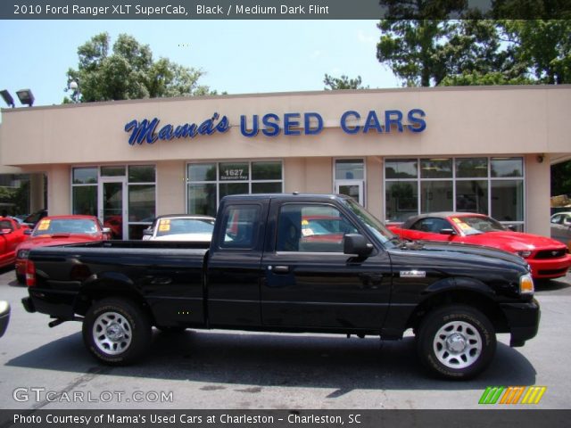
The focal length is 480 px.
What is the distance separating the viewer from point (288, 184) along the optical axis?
1666 cm

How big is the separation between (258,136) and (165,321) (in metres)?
11.4

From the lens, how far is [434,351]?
4809 mm

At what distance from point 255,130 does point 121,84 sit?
22.8 m

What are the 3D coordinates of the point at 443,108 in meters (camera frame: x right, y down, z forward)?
(5.00, -3.34, 15.27)

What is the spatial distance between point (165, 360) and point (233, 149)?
11246 millimetres

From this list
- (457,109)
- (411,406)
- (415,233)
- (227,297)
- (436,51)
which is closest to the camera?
(411,406)

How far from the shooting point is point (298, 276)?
496cm

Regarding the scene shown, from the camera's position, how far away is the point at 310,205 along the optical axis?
5223 mm

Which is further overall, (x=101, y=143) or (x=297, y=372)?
(x=101, y=143)

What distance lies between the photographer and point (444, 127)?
1528 centimetres

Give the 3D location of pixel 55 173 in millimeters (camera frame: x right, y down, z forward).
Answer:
(-8689, -1535, 18297)

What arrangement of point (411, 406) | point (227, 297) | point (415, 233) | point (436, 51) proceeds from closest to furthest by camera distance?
point (411, 406) → point (227, 297) → point (415, 233) → point (436, 51)

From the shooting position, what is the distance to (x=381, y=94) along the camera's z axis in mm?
15578

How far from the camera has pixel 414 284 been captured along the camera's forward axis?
4789 millimetres

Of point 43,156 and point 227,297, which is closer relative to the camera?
point 227,297

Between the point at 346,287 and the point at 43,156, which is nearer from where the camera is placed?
the point at 346,287

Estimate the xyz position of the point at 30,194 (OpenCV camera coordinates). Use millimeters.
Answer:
(-14430, -1087, 27406)

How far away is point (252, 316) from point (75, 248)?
2.36m

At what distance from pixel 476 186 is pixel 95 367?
45.4ft

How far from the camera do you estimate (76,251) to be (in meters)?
5.58

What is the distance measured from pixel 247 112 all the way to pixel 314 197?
11488 millimetres

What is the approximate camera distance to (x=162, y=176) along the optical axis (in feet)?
57.1
